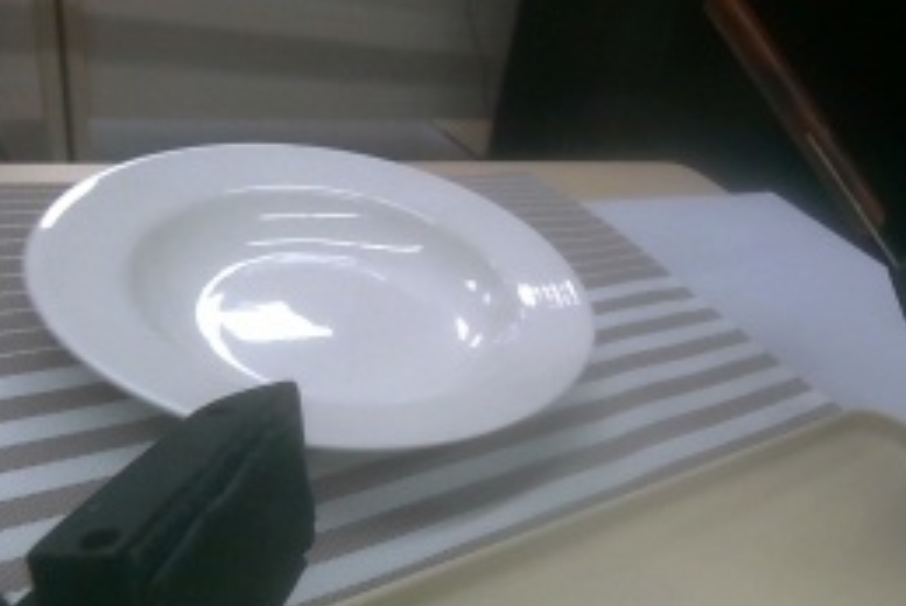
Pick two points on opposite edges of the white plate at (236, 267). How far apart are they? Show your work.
Actual span ≈ 20.6 cm
Opposite edges: (35, 228), (586, 359)
Apparent span = √((586 − 35)² + (359 − 228)²) = 566 px
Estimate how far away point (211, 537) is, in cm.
7.1
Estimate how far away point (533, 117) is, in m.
1.50
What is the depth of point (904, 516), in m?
0.33
